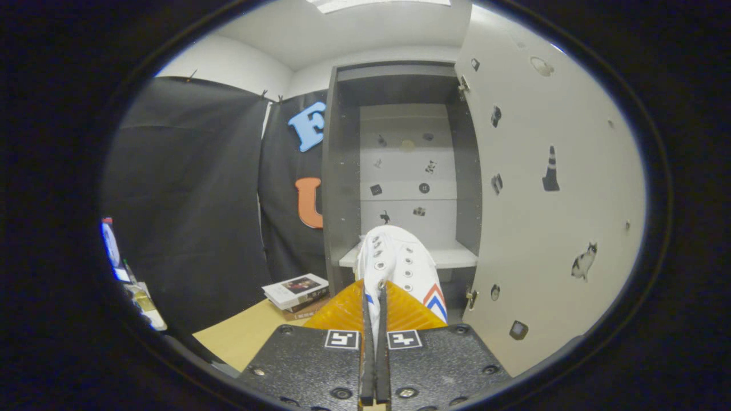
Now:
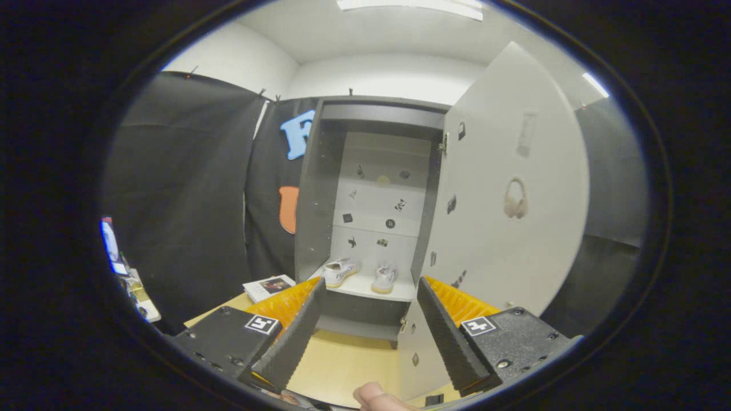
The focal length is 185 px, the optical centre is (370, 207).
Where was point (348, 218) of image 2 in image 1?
[377, 190]
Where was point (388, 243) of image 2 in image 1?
[425, 211]
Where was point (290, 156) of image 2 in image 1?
[302, 149]
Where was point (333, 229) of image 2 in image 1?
[362, 205]
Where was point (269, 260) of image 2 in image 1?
[291, 260]
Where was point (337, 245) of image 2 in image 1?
[369, 223]
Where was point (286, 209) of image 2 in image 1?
[305, 202]
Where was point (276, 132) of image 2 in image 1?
[284, 128]
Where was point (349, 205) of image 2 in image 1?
[375, 176]
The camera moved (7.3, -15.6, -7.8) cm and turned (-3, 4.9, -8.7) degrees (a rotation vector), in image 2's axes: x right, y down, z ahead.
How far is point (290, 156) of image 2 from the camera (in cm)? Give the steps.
Match in image 1: (302, 149)
Lens distortion: too large to triangulate
Estimated depth ~ 96.0 cm
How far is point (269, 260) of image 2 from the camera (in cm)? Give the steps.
Match in image 1: (291, 260)
Lens distortion: too large to triangulate
Estimated depth ~ 97.7 cm
